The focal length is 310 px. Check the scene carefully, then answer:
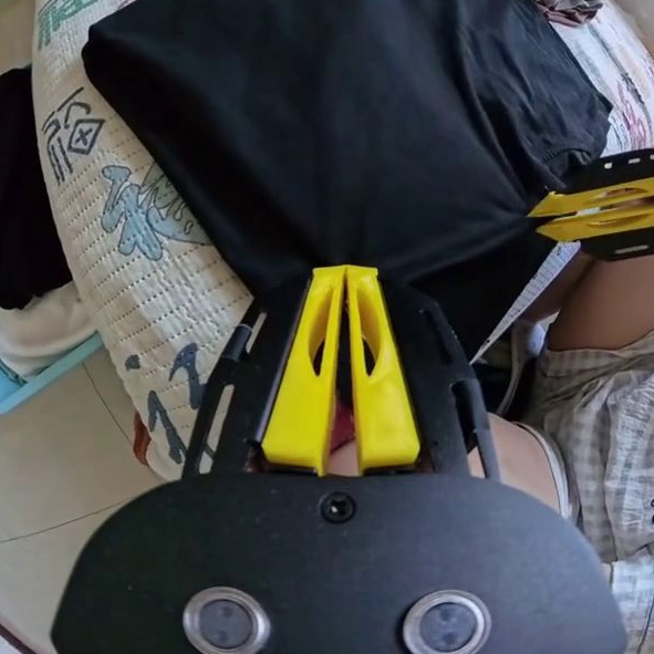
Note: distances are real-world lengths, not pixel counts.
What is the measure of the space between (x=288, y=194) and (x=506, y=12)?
16.39 inches

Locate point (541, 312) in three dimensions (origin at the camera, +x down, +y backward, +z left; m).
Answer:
(-0.011, -0.521, -0.418)

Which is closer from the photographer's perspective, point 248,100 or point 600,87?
point 248,100

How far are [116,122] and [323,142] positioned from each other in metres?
0.162

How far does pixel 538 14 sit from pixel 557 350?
0.559m

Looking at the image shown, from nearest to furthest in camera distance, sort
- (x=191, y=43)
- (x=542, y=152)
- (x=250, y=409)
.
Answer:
(x=250, y=409), (x=191, y=43), (x=542, y=152)

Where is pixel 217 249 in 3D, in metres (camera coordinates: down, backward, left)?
(-0.046, -0.181, 0.068)

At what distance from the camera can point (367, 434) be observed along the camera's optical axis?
0.230ft

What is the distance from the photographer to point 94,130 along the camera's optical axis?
16.5 centimetres

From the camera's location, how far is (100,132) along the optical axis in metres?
0.166

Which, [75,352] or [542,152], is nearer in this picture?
[542,152]

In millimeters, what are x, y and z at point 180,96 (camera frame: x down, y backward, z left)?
(-146, -154, 101)

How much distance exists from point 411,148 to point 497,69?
0.593 ft

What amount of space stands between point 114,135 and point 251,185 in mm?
125

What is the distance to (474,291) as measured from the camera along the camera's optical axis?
23.2cm

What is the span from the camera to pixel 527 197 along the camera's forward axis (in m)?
0.231

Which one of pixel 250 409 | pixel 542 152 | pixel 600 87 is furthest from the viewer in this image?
pixel 600 87

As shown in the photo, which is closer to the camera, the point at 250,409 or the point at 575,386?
the point at 250,409

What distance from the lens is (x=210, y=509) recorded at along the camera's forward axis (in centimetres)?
5.3

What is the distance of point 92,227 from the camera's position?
18.0 cm

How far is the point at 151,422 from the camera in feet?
0.698

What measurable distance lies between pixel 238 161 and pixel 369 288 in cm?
12.6

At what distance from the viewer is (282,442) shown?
0.228 feet
